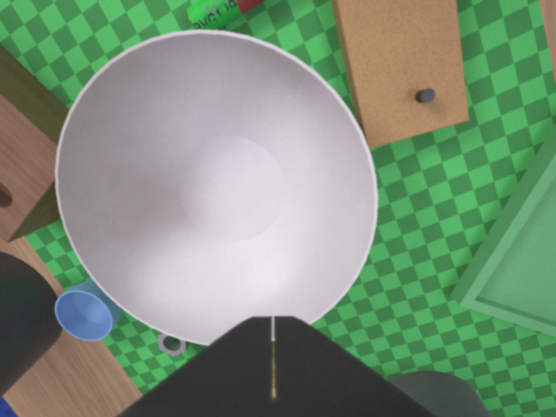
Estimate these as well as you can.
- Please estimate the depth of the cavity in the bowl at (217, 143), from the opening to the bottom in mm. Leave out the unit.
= 45
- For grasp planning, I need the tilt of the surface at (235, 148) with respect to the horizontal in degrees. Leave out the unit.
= 0
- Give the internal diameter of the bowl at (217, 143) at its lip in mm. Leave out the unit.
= 141
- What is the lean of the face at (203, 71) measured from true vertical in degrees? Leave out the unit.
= 41
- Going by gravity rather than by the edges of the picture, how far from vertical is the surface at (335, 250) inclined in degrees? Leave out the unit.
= 38
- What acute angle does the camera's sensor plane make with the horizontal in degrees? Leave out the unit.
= 17
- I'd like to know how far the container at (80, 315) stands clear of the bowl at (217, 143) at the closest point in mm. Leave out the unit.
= 41
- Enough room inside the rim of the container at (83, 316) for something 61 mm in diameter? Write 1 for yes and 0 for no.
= 0
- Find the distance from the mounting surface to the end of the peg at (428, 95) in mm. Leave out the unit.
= 8
